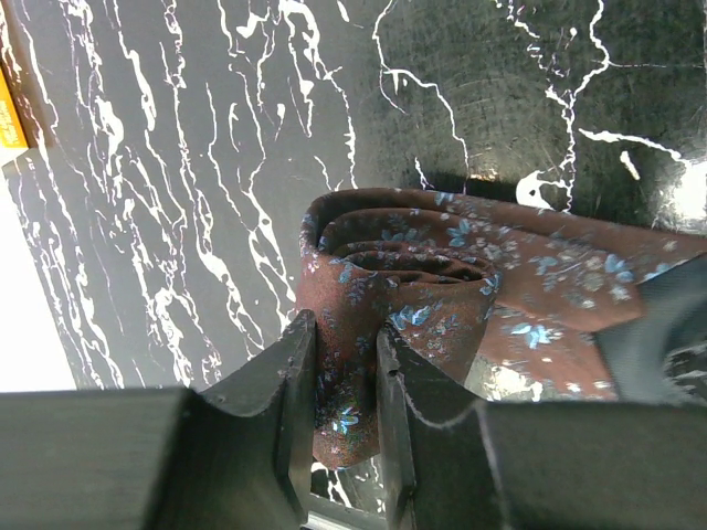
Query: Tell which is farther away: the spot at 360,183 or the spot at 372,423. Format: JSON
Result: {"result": "spot at 360,183"}
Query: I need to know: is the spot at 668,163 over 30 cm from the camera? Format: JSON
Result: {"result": false}
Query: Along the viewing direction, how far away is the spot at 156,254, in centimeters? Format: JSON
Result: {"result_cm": 33.8}
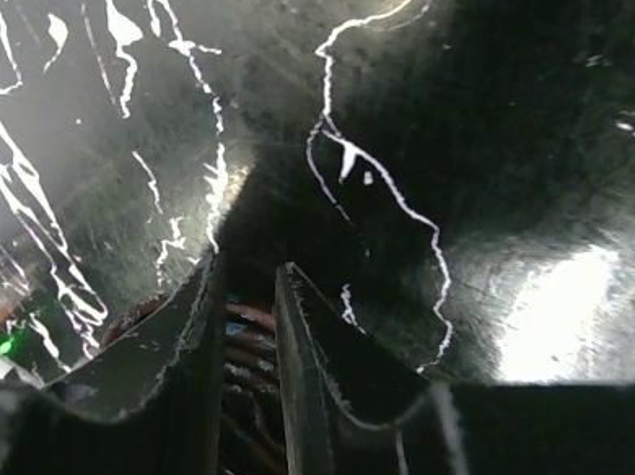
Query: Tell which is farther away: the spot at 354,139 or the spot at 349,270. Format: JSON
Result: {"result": "spot at 349,270"}
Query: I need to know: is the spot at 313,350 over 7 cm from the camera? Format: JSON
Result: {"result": true}
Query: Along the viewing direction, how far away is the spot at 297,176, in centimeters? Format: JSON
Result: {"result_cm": 12.6}
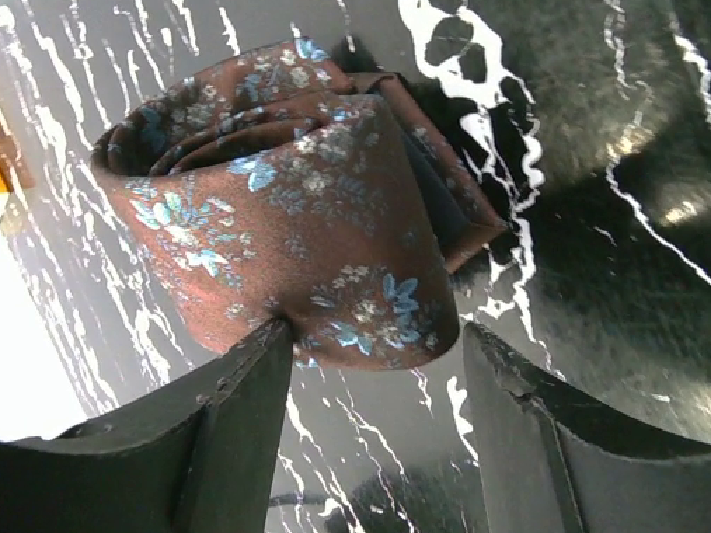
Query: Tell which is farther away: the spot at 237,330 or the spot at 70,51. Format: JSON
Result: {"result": "spot at 70,51"}
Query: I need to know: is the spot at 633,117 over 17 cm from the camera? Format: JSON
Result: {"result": false}
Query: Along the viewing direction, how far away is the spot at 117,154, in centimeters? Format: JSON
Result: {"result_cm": 15.5}
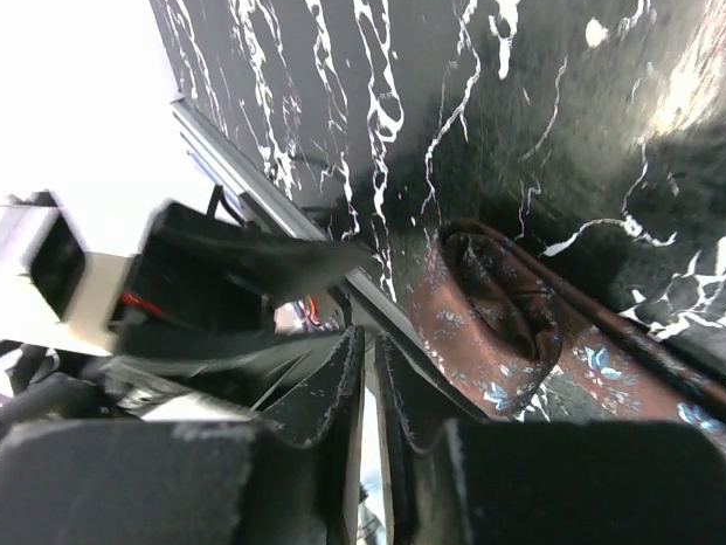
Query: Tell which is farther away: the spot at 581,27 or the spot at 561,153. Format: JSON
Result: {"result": "spot at 561,153"}
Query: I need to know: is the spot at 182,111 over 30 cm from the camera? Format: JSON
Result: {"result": true}
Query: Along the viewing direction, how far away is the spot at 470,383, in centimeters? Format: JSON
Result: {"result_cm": 16.7}
